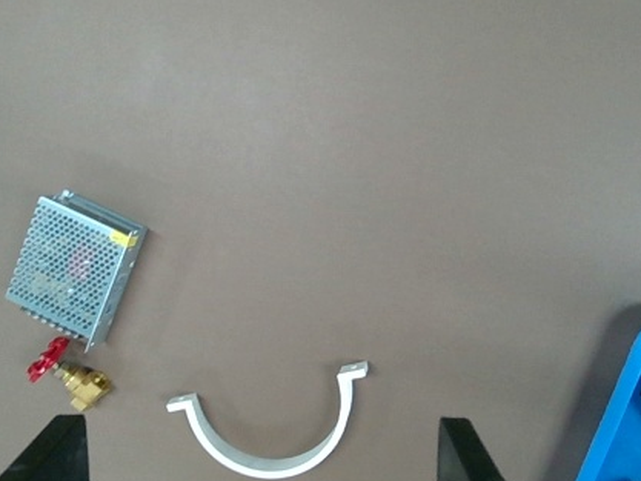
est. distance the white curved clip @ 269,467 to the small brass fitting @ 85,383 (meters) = 0.202
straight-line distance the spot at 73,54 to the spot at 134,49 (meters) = 0.065
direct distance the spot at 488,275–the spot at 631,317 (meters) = 0.129
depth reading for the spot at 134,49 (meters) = 0.570
